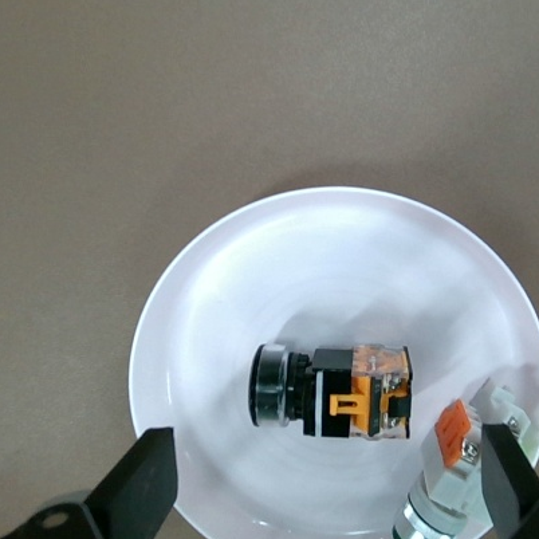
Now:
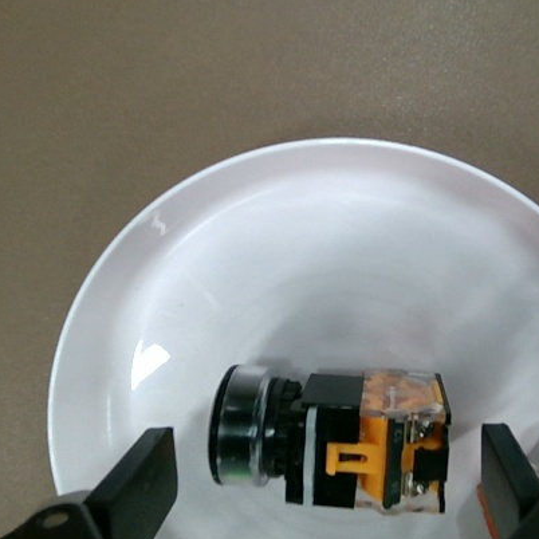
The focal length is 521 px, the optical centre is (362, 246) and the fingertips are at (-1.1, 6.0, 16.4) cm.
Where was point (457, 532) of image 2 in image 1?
[421, 456]
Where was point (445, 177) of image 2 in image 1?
[409, 212]
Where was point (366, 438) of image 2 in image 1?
[356, 390]
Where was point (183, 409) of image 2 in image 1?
[224, 377]
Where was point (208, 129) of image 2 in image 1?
[234, 173]
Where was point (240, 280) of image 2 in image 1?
[263, 283]
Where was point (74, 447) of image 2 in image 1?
[147, 406]
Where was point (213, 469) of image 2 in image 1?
[253, 416]
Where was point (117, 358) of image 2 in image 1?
[174, 342]
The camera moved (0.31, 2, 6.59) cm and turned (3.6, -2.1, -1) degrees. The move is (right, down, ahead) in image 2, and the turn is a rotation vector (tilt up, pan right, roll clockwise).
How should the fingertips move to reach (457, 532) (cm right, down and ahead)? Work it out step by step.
Same point in image 1: (421, 456)
Lens distortion: small
Without the rotation = (421, 456) rotated by (-3.6, 2.1, 1) degrees = (438, 497)
Shift in y = 497 - 532 = -35 px
Pixels from centre = 497 - 246 = 251 px
Depth = (focal length · move down - pixels from centre · move ahead) / shift = (521 · 2 - 251 · 6.59) / (-35) = (1042 - 1654.09) / (-35) = -612.09 / (-35) = 17.5 cm
Right of the camera ≈ 3.2 cm
Down from the camera ≈ 9.8 cm
Offset = (right, down, depth) - fingertips = (3.2, 9.8, 17.5) - (-1.1, 6.0, 16.4) = (4.3, 3.8, 1.1) cm
Is that point where the fingertips would close? no
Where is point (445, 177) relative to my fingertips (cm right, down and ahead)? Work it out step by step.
Same point in image 1: (409, 212)
Lens distortion: small
Without the rotation = (409, 212) rotated by (-3.6, 2.1, 1) degrees = (429, 246)
Shift in y = 246 - 177 = 69 px
Pixels from centre = 246 - 246 = 0 px
Depth = (focal length · move down - pixels from centre · move ahead) / shift = (521 · 2 - 0 · 6.59) / 69 = (1042 - 0) / 69 = 1042 / 69 = 15.1 cm
Right of the camera = (x - centre x) · depth / focal length = (445 - 362) · 15.1 / 521 = 2.4 cm
Down from the camera = (y - centre y) · depth / focal length = (177 - 246) · 15.1 / 521 = -2.0 cm
Offset = (right, down, depth) - fingertips = (2.4, -2.0, 15.1) - (-1.1, 6.0, 16.4) = (3.5, -8.0, -1.3) cm
Is that point where the fingertips would close? no
